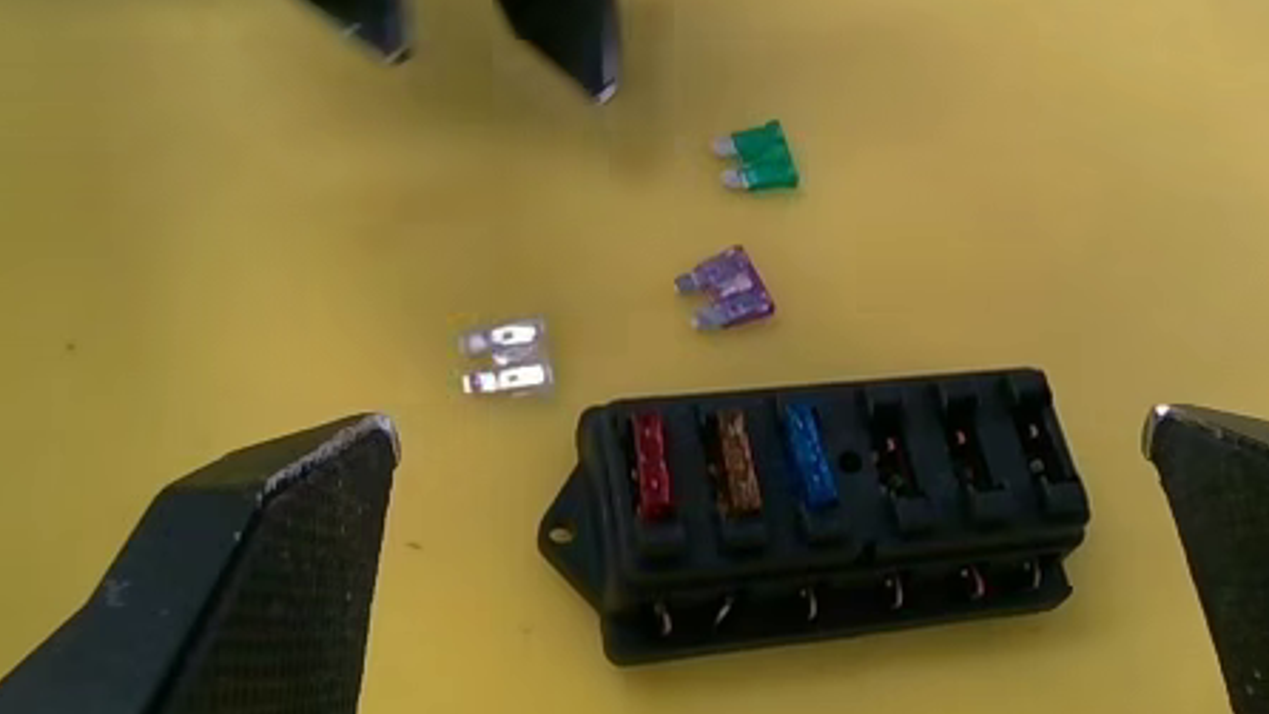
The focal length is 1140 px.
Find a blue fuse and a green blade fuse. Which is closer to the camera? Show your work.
Blue fuse: at (809, 465), depth: about 20.1 cm
Green blade fuse: at (766, 166), depth: about 27.1 cm
Comparison: 20.1 < 27.1
Closer to the camera: blue fuse
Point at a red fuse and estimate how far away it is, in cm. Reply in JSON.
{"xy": [652, 479], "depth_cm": 19.5}
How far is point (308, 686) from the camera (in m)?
0.080
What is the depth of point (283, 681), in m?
0.075
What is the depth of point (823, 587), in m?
0.209
